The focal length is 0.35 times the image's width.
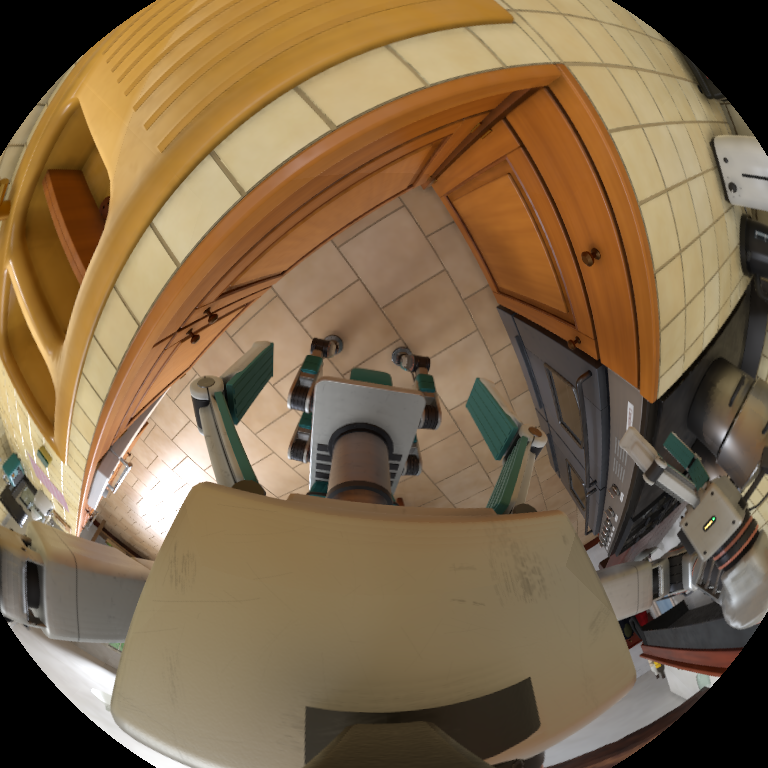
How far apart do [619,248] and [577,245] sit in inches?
4.25

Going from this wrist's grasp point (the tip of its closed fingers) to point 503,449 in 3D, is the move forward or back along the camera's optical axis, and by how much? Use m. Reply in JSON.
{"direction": "back", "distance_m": 0.038}

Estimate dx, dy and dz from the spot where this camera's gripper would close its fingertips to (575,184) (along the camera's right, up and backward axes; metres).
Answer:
(0.298, 0.301, -0.082)

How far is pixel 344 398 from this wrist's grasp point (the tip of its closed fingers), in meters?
0.545

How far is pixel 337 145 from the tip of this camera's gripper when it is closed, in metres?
0.215

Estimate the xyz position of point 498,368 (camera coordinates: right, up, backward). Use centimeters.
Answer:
(59.5, 8.1, -131.1)

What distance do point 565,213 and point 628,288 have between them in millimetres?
168

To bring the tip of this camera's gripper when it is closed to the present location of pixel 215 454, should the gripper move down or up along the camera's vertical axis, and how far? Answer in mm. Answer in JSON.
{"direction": "down", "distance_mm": 29}

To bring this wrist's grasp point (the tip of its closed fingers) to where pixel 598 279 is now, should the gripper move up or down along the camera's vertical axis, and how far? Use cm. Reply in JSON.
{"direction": "up", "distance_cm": 18.5}

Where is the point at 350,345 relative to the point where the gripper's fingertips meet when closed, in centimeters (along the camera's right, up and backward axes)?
(-14.8, 17.3, -104.8)

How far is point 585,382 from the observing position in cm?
60.3

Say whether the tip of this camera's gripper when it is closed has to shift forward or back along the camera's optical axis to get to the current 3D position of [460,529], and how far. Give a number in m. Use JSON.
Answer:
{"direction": "back", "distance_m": 0.122}

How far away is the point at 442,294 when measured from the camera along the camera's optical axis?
112.5cm

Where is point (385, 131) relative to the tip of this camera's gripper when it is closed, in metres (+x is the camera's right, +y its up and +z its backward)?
(0.007, 0.248, -0.012)

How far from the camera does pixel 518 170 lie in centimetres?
35.3

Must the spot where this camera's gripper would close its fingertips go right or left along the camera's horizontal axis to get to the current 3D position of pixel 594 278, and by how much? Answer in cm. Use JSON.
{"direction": "right", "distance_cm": 39.4}

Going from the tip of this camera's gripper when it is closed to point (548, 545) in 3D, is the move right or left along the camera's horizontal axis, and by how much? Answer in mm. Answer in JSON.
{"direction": "right", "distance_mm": 44}

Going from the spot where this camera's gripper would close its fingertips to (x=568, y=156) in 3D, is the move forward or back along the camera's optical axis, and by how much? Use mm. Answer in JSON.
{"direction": "forward", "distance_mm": 50}

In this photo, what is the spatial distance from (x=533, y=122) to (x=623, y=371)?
0.497m

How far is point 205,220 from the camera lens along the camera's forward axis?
0.193 meters
